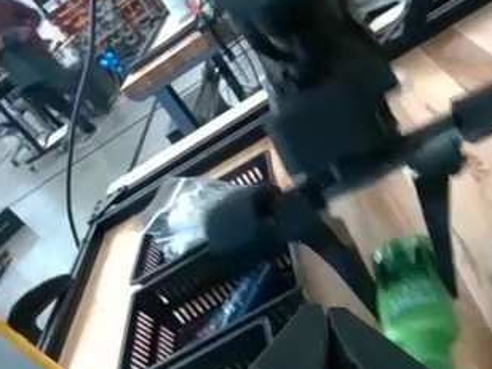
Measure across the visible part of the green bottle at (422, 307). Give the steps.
True span ≈ 3.7 cm
Endpoints: (381, 318), (450, 301)
Span in the image = √((450 - 381)² + (318 - 301)²) = 71 px
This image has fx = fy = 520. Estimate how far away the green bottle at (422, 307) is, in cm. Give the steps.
Depth = focal length · true span / span in the image = 520 · 3.7 / 71 = 27.1 cm
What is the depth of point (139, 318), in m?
0.429
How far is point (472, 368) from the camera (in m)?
0.286
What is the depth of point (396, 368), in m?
0.075
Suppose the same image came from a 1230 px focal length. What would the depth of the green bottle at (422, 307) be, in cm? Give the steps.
Depth = focal length · true span / span in the image = 1230 · 3.7 / 71 = 64.1 cm
